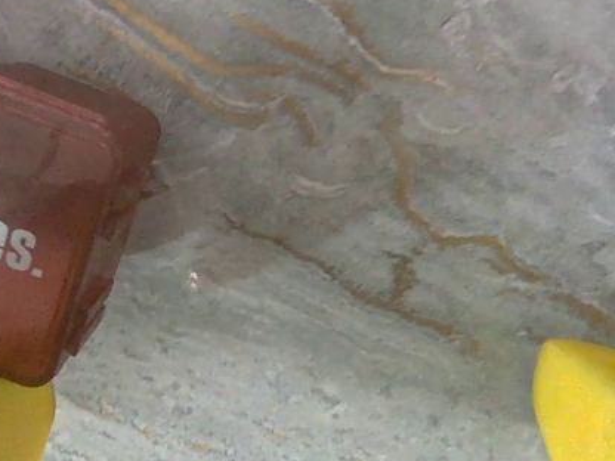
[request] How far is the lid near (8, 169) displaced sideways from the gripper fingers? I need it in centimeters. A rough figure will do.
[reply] left 4 cm
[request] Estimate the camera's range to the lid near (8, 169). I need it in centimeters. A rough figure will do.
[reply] 7 cm
